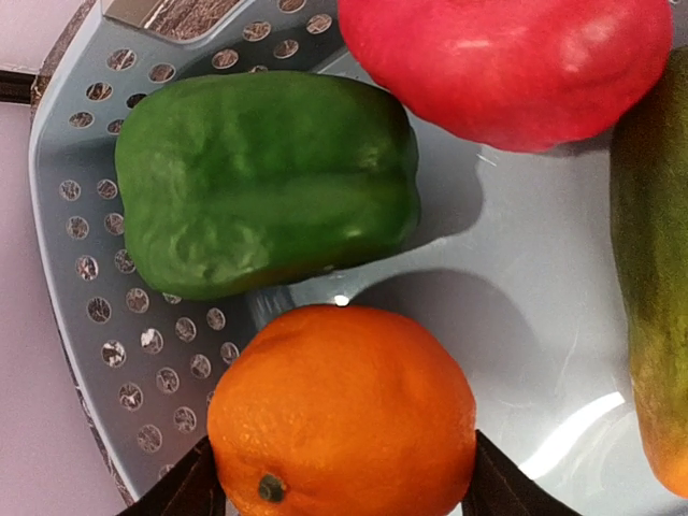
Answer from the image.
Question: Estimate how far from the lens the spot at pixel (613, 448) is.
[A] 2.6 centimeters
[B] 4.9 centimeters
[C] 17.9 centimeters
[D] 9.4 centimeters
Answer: D

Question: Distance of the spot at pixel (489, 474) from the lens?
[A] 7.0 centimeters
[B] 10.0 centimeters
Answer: A

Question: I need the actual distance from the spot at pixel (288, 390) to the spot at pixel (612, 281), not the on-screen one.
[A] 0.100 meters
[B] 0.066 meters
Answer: A

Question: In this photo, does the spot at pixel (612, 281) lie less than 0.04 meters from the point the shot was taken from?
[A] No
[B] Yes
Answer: A

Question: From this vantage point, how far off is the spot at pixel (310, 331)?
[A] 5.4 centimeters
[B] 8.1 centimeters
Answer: B

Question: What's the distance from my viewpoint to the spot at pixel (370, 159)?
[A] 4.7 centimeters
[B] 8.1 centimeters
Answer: B

